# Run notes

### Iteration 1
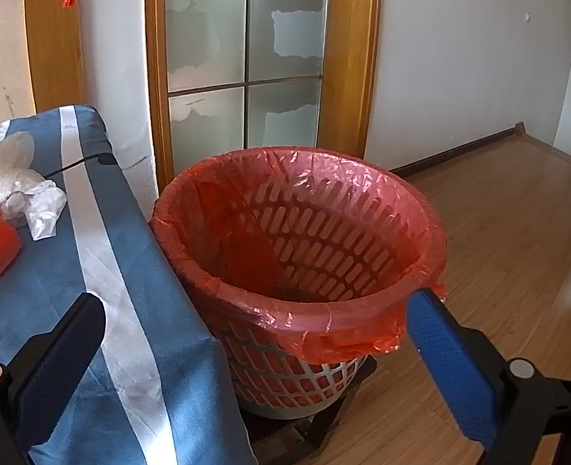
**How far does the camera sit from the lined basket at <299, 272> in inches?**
21.0 in

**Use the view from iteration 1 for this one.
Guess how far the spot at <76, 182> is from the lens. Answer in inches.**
13.2 in


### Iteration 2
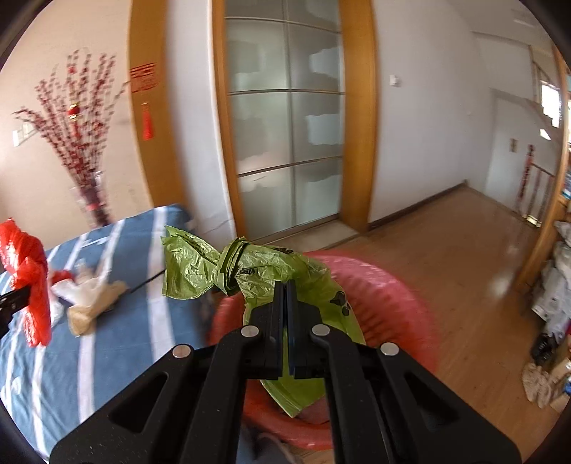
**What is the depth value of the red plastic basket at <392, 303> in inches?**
11.6 in

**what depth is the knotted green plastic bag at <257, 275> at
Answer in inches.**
5.0 in

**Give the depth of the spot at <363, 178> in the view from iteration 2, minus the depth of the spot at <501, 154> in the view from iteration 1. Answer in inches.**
-45.8 in

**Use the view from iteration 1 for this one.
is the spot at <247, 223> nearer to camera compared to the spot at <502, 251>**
yes

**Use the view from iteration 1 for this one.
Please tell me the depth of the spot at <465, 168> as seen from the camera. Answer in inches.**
90.9 in

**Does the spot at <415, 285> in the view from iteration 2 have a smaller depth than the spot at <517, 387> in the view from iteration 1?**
no

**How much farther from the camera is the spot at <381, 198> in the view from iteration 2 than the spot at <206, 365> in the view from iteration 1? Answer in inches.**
55.7 in

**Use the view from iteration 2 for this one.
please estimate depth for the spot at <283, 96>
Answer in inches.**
46.1 in

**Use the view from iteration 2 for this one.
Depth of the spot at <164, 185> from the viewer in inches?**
32.5 in

